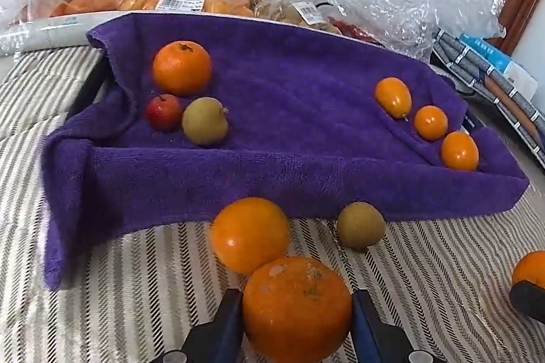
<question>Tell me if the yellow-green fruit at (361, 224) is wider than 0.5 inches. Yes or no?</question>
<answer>Yes</answer>
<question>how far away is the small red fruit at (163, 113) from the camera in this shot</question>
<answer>6.8 inches</answer>
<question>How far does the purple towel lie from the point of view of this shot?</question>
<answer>8.3 inches</answer>
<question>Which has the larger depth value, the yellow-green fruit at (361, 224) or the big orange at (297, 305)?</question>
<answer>The yellow-green fruit</answer>
